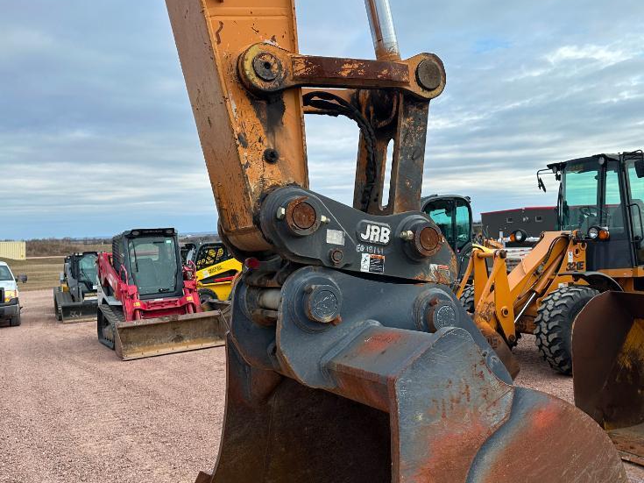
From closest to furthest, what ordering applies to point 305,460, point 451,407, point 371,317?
point 451,407 → point 371,317 → point 305,460

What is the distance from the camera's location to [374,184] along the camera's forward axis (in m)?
2.84

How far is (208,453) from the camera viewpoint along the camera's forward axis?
18.4 feet

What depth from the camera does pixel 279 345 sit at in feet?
7.03

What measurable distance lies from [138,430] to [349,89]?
4862mm

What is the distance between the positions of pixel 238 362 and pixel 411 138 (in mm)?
1195

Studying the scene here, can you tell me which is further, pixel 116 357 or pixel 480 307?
pixel 116 357

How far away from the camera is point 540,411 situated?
77.7 inches

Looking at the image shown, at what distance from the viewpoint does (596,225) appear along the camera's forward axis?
856cm

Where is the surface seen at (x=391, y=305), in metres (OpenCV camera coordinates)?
(0.25, 0.23, 2.32)

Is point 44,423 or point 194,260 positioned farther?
point 194,260

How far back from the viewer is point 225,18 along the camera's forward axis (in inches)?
92.4

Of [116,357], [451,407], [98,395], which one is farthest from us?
[116,357]

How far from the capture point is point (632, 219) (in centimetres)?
838

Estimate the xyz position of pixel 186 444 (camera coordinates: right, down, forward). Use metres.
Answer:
(-1.22, 1.83, 5.91)

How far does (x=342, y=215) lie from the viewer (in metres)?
2.28

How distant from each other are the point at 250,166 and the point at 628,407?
4120 millimetres

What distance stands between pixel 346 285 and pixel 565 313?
5701 millimetres

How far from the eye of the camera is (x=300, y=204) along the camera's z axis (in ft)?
7.18

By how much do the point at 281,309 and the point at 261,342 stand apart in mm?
552

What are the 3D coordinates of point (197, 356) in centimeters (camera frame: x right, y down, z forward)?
(-211, 195, 1118)

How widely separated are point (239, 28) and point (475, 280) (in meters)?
6.32

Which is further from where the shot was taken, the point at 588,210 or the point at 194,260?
the point at 194,260
